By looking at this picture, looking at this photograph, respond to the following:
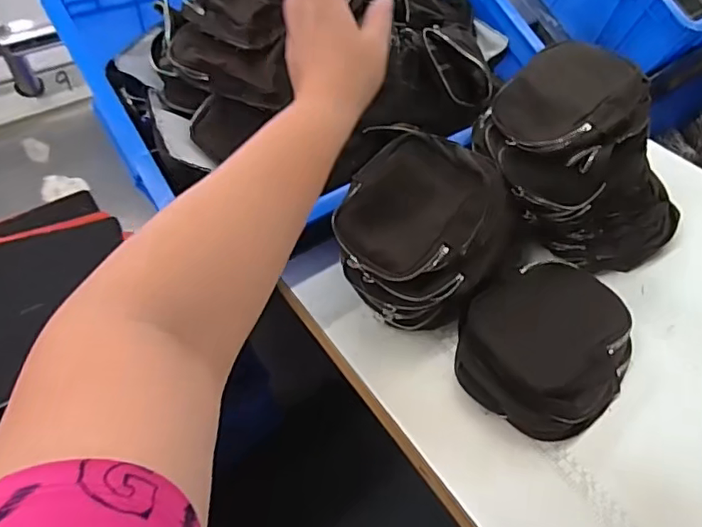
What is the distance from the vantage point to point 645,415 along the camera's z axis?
47.2cm

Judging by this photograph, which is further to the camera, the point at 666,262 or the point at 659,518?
the point at 666,262

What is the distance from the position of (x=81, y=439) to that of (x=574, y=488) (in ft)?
1.208

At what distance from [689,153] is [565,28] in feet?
1.131

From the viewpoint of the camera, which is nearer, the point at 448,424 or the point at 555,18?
the point at 448,424

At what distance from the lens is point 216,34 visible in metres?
0.609

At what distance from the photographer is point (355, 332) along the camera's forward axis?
564 mm

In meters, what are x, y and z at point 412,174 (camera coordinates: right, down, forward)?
(0.063, -0.087, 0.524)

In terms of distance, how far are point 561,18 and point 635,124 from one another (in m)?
0.591

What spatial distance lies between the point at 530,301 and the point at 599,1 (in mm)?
660

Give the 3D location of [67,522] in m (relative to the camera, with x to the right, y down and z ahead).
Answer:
(-0.097, 0.090, 0.216)

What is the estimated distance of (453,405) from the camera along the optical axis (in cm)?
51.0

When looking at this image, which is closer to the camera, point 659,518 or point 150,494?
point 150,494

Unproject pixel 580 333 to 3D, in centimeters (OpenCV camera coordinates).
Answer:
(21.3, 6.4, 48.6)

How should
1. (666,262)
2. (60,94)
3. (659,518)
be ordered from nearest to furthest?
(659,518), (666,262), (60,94)

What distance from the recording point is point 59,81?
2.672 ft

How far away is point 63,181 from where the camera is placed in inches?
29.75

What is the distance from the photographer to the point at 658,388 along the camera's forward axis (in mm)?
486

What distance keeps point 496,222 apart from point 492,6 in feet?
1.259

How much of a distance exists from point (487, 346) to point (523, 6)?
79.6 cm

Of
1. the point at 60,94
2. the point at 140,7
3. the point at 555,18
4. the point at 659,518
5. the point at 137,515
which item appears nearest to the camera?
the point at 137,515

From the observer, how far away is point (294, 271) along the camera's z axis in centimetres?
63.3

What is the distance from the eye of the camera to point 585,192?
51.1 cm
